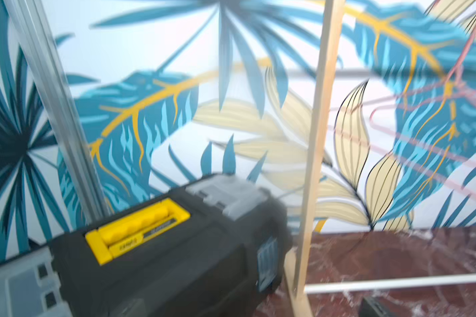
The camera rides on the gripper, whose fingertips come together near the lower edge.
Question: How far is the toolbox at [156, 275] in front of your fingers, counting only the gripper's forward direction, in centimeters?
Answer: 11.0

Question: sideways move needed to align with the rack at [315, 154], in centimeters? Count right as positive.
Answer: 8.4

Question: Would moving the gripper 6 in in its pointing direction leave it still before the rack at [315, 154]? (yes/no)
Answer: yes

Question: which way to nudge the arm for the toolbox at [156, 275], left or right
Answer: left

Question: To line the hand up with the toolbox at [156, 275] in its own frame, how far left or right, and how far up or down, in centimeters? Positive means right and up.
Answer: [-10.1, -10.7]

